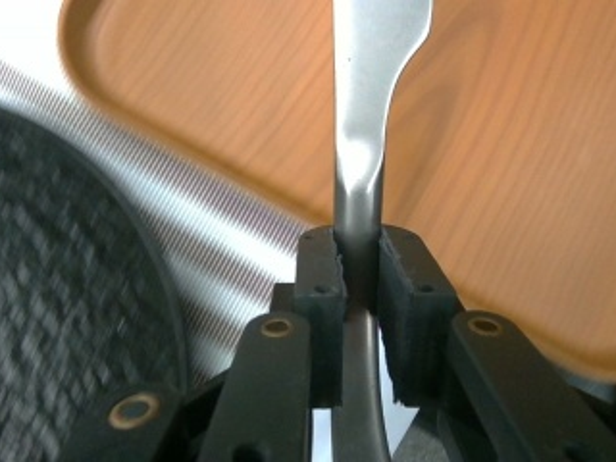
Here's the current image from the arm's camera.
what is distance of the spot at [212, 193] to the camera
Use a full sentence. The image puts the spot at [212, 193] at a depth of 17 cm.
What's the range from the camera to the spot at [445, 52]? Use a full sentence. From the lens, the spot at [445, 52] is about 17 cm away.
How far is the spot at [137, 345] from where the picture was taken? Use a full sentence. Measured from the camera, the spot at [137, 345] is 16 cm away.
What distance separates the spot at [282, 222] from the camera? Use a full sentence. The depth of the spot at [282, 222] is 17 cm.
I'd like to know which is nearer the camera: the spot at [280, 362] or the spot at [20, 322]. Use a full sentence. Weighing the spot at [280, 362] against the spot at [20, 322] for camera distance, the nearer is the spot at [280, 362].
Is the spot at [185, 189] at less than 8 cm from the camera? no
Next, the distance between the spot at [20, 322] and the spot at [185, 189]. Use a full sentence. The estimated distance from the spot at [185, 189] to the spot at [20, 322] is 8 cm.
